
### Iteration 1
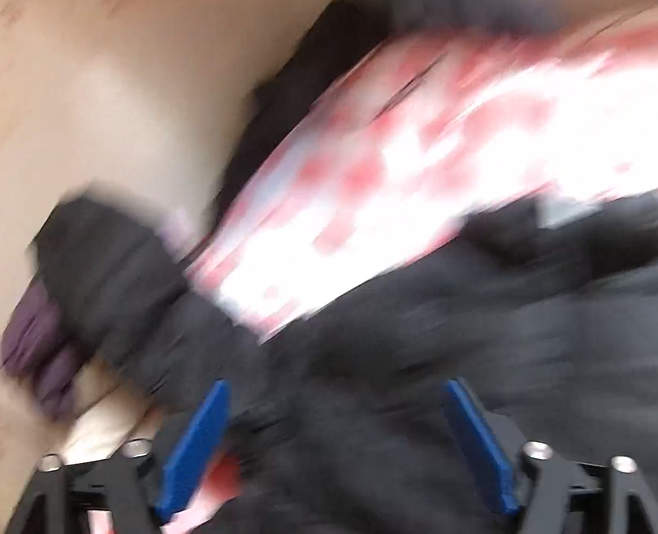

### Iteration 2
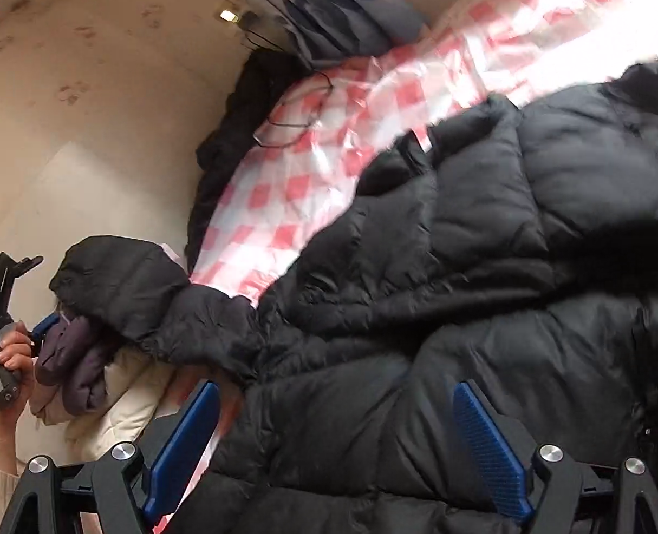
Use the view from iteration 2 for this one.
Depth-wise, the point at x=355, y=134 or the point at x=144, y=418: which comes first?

The nearer one is the point at x=144, y=418.

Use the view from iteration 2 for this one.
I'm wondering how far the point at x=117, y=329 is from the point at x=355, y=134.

I get 19.0 inches.

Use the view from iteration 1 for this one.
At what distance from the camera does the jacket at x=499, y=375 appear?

Around 7.3 inches.

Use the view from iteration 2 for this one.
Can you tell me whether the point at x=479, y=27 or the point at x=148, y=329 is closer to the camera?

I'd say the point at x=148, y=329.

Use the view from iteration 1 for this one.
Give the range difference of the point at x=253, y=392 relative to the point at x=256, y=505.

By about 2.6 inches.

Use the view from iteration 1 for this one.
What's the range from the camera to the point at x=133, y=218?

Maybe 14.1 inches.

